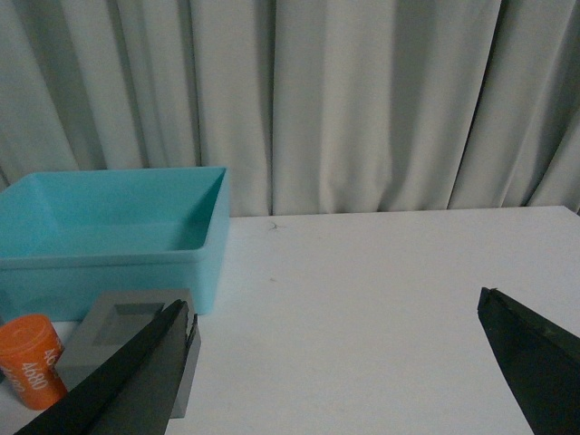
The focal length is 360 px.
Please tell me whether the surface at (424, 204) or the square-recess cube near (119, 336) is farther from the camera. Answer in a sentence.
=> In terms of distance to the camera, between the surface at (424, 204) and the square-recess cube near (119, 336) the larger belongs to the surface at (424, 204).
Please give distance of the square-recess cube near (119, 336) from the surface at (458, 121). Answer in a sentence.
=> The actual distance between the square-recess cube near (119, 336) and the surface at (458, 121) is close to 55.3 centimetres.
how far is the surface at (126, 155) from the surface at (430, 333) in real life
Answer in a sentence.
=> The distance separating the surface at (430, 333) and the surface at (126, 155) is roughly 51.3 centimetres.
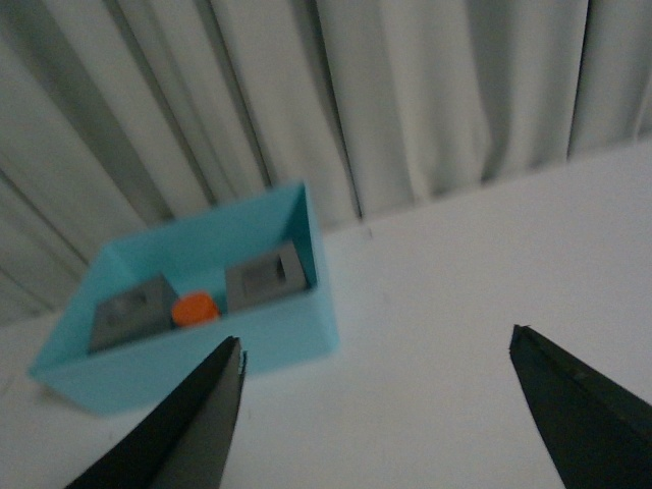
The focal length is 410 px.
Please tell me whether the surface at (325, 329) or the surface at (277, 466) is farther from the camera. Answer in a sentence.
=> In terms of distance to the camera, between the surface at (325, 329) and the surface at (277, 466) the larger belongs to the surface at (325, 329).
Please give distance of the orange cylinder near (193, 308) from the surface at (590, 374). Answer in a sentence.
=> The actual distance between the orange cylinder near (193, 308) and the surface at (590, 374) is close to 42.5 centimetres.
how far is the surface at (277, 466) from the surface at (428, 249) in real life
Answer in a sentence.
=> The distance separating the surface at (428, 249) and the surface at (277, 466) is roughly 32.1 centimetres.
